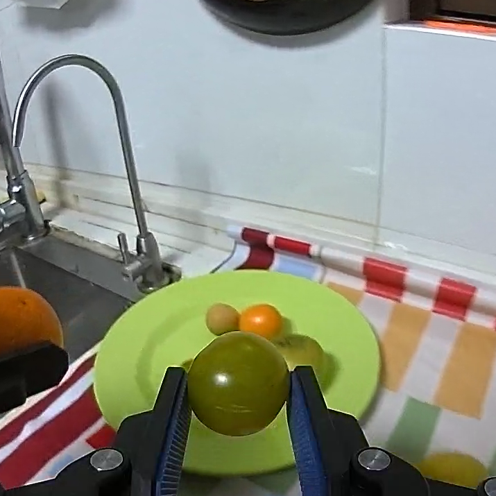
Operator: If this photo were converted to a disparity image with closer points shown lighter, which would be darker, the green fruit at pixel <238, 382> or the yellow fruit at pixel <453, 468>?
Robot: The yellow fruit
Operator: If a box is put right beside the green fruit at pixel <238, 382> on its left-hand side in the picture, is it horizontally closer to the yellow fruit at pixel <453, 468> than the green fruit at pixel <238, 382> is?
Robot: No
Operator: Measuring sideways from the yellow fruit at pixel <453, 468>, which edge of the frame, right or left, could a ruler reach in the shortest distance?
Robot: Right
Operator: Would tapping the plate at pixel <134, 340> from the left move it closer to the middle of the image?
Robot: Yes
